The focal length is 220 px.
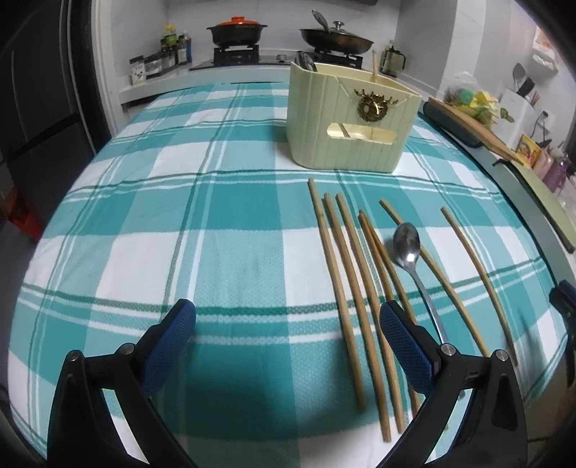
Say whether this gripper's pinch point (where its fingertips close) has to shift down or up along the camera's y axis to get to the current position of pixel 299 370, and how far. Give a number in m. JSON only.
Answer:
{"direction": "down", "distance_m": 0.054}

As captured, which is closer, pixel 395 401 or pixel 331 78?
pixel 395 401

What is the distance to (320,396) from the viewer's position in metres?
0.118

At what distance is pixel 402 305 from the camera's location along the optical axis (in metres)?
0.165

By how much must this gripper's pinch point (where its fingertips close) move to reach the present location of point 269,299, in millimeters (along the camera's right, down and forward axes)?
(-12, 11, 32)

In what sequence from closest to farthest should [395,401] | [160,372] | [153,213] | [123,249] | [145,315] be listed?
[160,372] < [395,401] < [145,315] < [123,249] < [153,213]

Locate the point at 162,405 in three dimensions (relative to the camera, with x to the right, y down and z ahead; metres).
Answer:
(-0.084, 0.113, 0.101)

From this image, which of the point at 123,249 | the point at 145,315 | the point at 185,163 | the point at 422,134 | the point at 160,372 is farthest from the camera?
the point at 422,134

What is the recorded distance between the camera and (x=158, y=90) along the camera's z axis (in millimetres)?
515

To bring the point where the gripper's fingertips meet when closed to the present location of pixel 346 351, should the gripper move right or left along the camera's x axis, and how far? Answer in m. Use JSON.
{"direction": "right", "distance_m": 0.043}

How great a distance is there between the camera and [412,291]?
0.567 feet

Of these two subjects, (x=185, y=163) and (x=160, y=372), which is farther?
(x=185, y=163)

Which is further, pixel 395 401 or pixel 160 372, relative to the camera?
pixel 395 401

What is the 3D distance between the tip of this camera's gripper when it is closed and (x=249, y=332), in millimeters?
43

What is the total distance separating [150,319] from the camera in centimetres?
14.1

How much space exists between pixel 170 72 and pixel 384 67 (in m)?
1.066

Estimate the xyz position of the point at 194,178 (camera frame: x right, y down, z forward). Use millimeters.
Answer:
(-112, -74, 249)

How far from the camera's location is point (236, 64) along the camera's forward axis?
0.597 meters

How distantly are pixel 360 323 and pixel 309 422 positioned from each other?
82mm

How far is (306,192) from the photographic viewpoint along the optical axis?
9.56 inches

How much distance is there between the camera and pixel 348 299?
0.543 feet

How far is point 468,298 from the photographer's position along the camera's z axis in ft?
0.547

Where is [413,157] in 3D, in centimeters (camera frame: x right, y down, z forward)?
(22.7, -14.5, 33.2)

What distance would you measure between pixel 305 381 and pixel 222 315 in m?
0.075

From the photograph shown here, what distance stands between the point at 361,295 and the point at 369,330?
31mm

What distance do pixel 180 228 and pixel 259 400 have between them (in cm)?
16.6

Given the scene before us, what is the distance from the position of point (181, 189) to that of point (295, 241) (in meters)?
0.147
